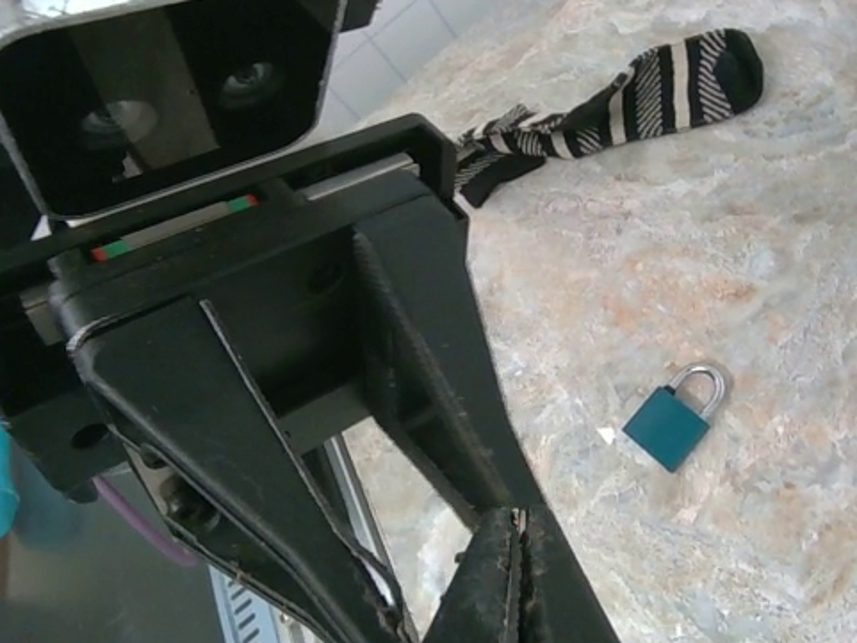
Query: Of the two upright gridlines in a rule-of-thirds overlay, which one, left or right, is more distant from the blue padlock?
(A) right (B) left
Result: (B)
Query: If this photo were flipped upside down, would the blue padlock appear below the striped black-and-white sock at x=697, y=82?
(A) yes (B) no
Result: (B)
